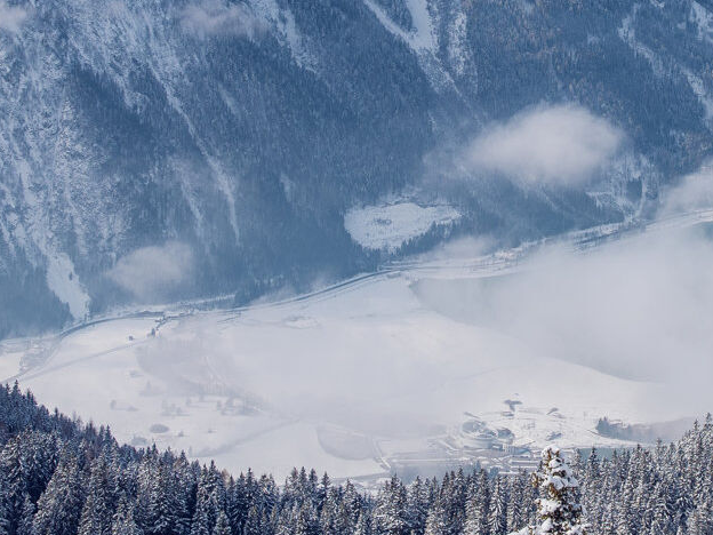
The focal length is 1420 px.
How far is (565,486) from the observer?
2109 inches

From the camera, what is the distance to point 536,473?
54720mm

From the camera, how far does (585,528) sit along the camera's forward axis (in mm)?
55868

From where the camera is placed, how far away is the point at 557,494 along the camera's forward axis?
54084 millimetres
